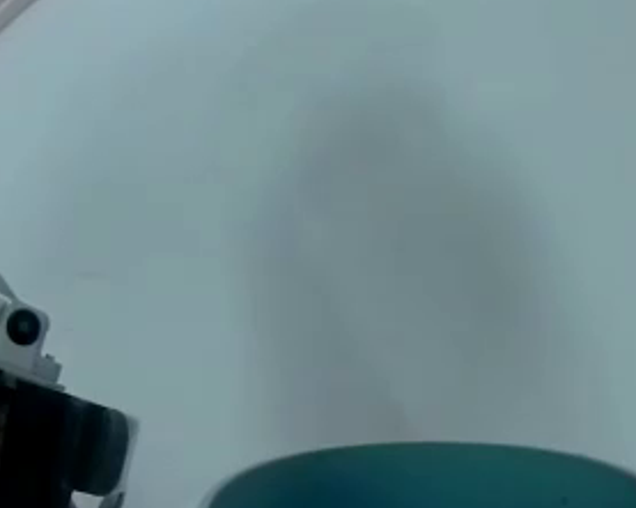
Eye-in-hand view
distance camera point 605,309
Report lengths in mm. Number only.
198

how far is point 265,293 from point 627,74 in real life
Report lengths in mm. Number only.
399

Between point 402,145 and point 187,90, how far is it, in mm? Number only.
274

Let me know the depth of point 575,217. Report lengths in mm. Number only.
231

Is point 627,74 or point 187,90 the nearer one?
point 627,74

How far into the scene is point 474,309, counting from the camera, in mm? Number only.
234

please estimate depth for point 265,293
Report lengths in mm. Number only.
299

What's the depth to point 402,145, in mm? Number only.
301

